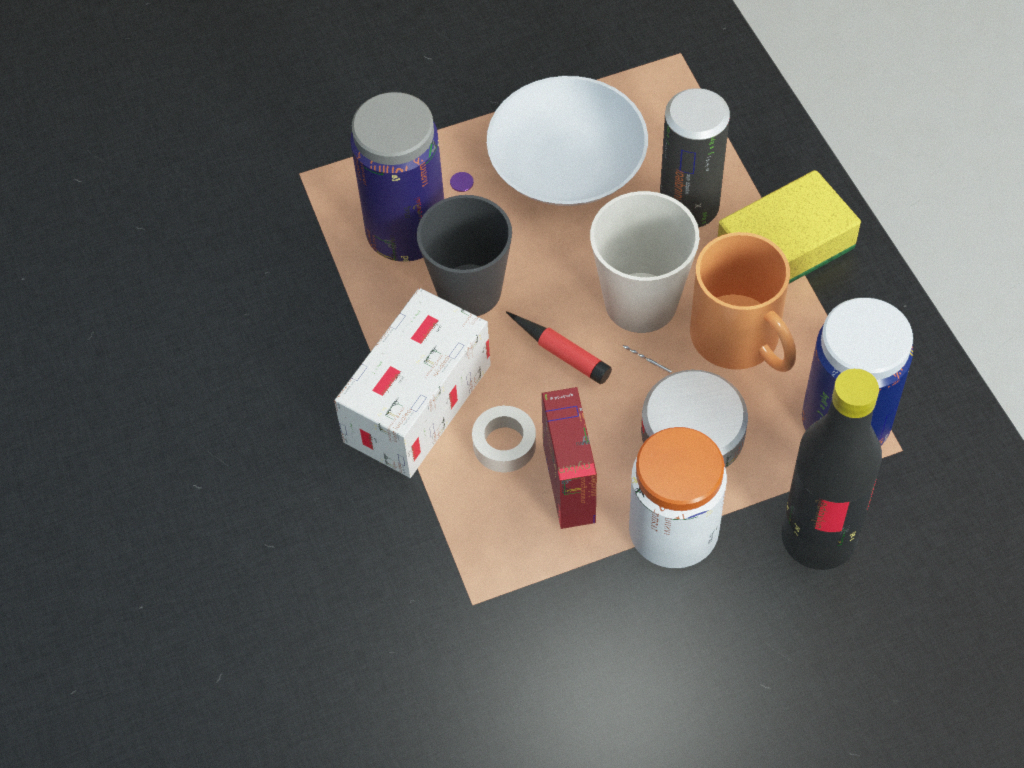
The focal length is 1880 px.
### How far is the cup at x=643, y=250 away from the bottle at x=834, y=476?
Around 0.33 m.

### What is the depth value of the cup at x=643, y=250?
Somewhere near 1.59 m.

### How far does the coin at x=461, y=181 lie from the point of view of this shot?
Close to 1.67 m.

